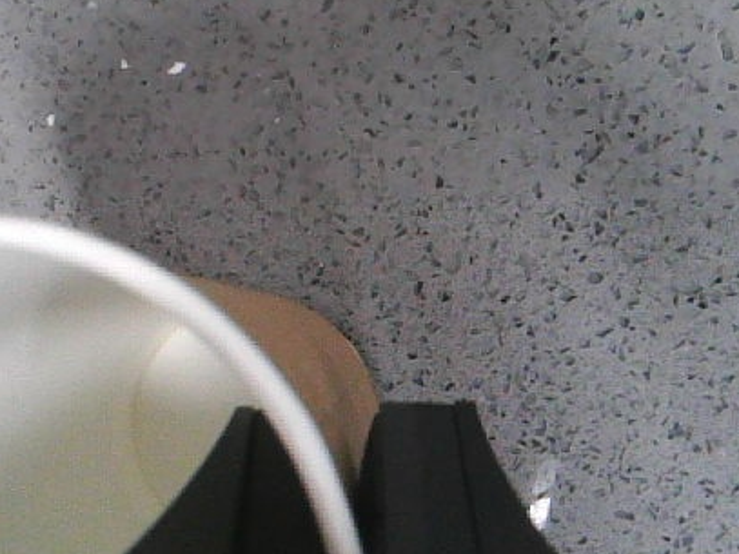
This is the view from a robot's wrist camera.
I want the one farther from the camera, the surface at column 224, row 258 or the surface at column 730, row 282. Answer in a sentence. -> The surface at column 224, row 258, it's more distant.
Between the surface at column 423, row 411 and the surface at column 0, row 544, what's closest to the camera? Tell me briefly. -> Closer: the surface at column 423, row 411
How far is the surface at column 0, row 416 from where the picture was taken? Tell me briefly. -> Maybe 14.8 centimeters.
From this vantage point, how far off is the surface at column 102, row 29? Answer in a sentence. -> The surface at column 102, row 29 sits about 24.6 centimeters away.
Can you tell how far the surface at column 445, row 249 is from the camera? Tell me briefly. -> Around 21.5 centimeters.
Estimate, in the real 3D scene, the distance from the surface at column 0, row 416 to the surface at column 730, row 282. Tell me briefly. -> Close to 14.9 centimeters.
